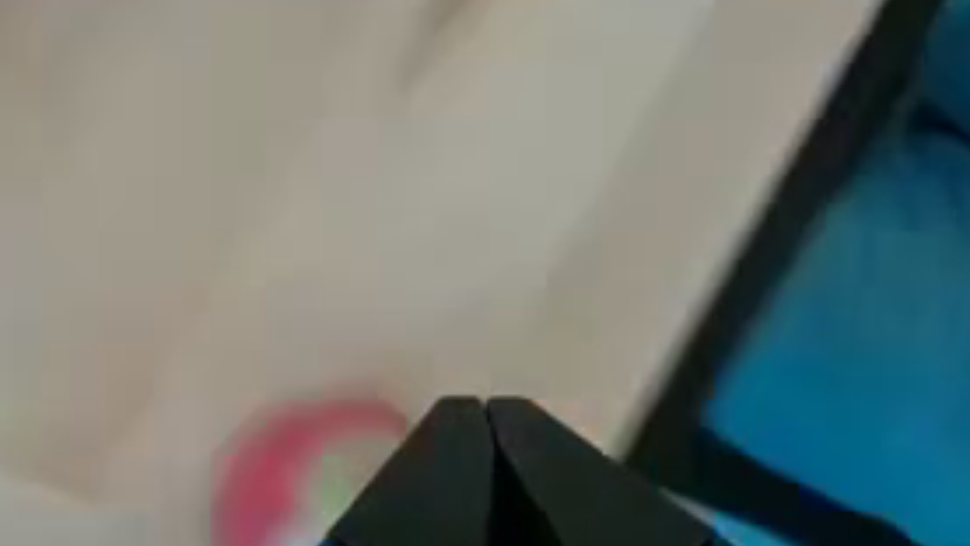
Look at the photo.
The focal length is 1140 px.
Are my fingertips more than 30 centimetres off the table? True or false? false
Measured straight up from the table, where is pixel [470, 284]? 0 centimetres
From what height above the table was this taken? 27 centimetres
